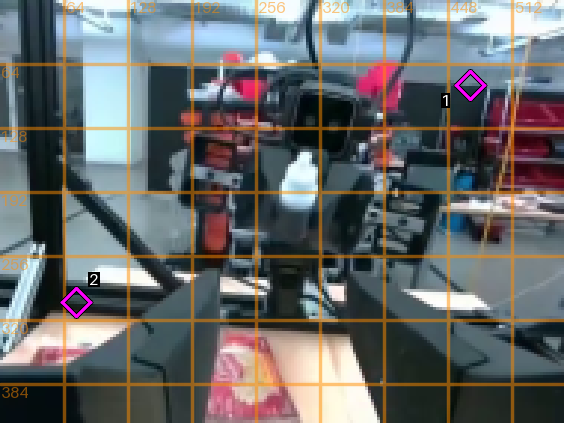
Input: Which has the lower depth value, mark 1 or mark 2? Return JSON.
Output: {"result": "mark 2"}
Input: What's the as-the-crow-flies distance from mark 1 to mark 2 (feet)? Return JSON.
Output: {"result_ft": 16.0}
